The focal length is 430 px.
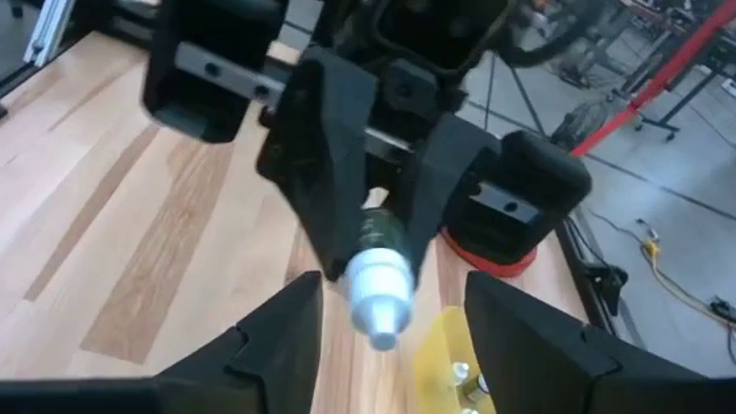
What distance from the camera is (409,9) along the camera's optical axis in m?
0.17

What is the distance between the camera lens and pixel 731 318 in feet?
8.37

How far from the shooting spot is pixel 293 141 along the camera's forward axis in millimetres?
163

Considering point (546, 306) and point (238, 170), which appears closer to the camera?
point (546, 306)

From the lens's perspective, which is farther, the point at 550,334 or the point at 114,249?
the point at 114,249

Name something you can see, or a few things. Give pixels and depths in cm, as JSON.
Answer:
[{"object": "pale cap", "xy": [377, 288], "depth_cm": 10.0}]

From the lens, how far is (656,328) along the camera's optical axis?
218.3cm

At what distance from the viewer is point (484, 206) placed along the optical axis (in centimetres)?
20.6

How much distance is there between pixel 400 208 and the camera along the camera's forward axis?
0.468 ft

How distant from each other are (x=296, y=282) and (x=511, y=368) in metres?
0.05

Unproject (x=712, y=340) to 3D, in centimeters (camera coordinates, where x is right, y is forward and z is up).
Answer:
(183.6, 231.4, -71.4)

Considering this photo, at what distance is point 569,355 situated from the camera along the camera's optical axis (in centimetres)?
6.5

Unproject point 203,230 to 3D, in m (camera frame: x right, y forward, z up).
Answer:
(-0.160, 0.411, -0.023)

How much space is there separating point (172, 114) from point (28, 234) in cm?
26.2

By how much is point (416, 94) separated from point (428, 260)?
13.98 inches

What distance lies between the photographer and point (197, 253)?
39.0 cm

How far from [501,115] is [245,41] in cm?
329.8

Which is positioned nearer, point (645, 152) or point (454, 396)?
point (454, 396)
